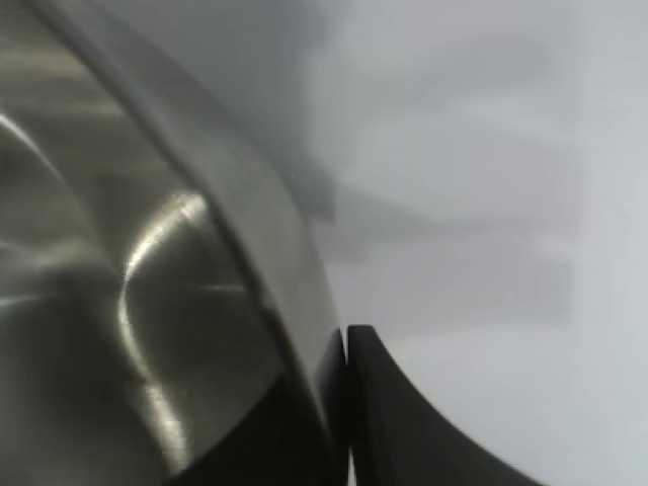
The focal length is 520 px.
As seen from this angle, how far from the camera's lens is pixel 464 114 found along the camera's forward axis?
162mm

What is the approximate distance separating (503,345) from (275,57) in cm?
12.0

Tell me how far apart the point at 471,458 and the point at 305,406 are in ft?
0.089

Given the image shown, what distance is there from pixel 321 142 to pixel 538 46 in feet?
0.232

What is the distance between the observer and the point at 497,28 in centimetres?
15.6

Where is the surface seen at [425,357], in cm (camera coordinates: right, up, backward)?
(3.3, -4.2, -17.5)

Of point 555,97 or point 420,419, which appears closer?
point 420,419

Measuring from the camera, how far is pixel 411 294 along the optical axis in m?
0.173

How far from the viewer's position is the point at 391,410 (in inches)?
3.22

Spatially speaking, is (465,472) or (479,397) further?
(479,397)

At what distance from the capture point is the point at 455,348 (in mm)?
172

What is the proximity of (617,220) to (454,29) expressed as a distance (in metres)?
0.076

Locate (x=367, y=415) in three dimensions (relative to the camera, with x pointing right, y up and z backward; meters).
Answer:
(0.006, -0.029, -0.081)

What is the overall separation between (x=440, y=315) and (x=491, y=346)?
0.061 feet

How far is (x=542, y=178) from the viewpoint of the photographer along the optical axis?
0.161 metres

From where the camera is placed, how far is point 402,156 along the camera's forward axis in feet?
0.548

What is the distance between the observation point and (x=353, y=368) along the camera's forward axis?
0.098 meters

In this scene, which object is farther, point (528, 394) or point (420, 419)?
point (528, 394)

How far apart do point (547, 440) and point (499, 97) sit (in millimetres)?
112

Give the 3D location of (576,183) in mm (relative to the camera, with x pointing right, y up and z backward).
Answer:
(76, 15, -159)

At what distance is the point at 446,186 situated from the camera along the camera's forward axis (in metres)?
0.166
